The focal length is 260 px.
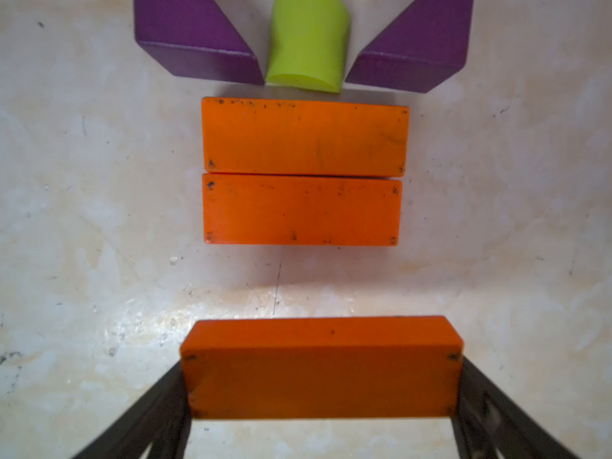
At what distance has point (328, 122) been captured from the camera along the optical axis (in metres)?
0.113

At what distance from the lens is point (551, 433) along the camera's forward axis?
0.165m

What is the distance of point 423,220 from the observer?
138 millimetres

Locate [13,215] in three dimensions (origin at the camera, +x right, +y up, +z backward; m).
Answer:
(-0.137, 0.006, -0.123)

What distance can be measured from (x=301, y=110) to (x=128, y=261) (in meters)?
0.108

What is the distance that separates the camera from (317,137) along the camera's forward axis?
0.114 meters

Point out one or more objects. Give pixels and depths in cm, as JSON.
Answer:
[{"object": "orange bar", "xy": [321, 369], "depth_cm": 8.3}, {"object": "lime-green stub", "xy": [306, 44], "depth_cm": 10.8}]

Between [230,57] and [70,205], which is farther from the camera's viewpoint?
[70,205]

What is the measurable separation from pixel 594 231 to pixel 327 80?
0.174m

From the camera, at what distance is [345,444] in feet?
0.506

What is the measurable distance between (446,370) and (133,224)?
0.474ft

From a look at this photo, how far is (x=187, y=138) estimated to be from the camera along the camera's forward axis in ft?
0.406

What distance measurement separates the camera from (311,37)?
10.8cm

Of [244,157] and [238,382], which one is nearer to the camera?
[238,382]

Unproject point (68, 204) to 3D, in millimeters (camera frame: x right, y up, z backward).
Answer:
(-113, 11, -124)

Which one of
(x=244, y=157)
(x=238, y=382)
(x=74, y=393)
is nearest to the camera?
(x=238, y=382)

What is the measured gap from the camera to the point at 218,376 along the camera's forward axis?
85 millimetres

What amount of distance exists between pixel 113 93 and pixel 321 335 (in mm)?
134
